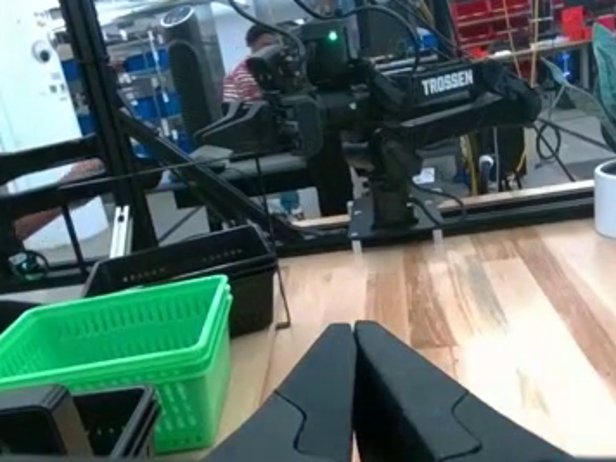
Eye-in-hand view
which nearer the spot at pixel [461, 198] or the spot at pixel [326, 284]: spot at pixel [326, 284]
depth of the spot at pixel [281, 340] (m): 0.517
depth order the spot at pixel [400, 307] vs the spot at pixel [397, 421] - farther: spot at pixel [400, 307]
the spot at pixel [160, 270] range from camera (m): 0.597
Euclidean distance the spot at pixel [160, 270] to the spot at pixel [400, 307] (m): 0.256
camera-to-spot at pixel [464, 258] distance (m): 0.625
